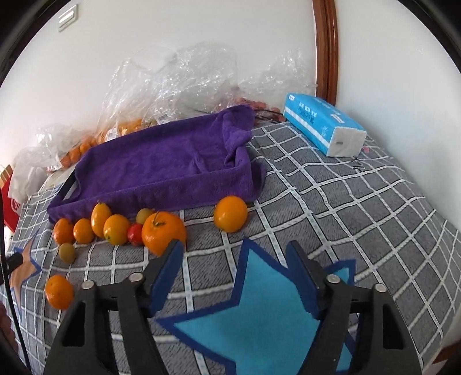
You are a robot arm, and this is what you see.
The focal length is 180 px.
If a banner gradually covered the image from the bottom up, which of the smoother round orange mandarin near [231, 210] or the whole blue star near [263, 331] would be hidden first?
The whole blue star
To grab the grey checked cloth near [360, 208], should the gripper move toward the right or left side of the image?
Right
Should a centred tool travel away from or towards the right side of the frame to grab the tissue box near [330, 129]?
Towards
If the photo were a map with north at the top, would the smoother round orange mandarin near [231, 210] be north of the whole blue star?
Yes
